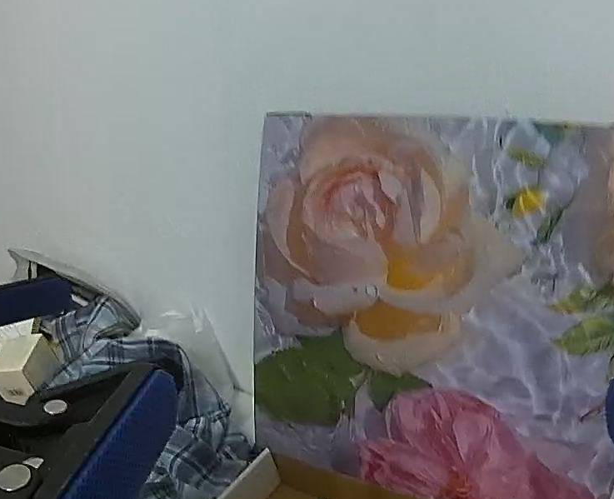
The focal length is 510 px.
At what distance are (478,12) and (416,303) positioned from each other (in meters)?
0.19

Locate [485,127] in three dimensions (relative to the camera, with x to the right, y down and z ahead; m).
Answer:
(0.107, -0.073, 0.289)

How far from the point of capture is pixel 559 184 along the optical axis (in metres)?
0.27

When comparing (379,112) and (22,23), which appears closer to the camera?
(379,112)

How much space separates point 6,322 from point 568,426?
31.4 centimetres

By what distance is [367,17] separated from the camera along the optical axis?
1.082 ft

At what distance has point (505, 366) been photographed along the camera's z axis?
297 millimetres

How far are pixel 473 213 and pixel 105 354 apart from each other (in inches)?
14.13

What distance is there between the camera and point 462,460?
320 mm

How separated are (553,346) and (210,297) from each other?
0.35 m

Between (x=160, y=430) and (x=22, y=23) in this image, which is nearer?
(x=160, y=430)

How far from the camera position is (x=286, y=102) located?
0.39 metres

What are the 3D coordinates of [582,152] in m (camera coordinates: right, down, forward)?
(0.154, -0.054, 0.255)

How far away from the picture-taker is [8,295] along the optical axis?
206 millimetres

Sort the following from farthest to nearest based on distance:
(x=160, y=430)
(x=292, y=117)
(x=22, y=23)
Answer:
(x=22, y=23) → (x=292, y=117) → (x=160, y=430)

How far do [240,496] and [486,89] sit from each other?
33.5 centimetres

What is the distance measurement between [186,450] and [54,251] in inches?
17.49

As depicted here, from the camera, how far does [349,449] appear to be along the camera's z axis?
0.38m

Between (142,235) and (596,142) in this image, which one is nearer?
(596,142)

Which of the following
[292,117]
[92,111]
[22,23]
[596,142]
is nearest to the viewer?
[596,142]

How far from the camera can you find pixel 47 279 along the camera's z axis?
225mm

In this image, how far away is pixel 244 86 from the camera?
1.345 ft

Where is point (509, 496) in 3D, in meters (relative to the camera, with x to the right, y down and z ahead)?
(0.131, 0.171, 0.301)
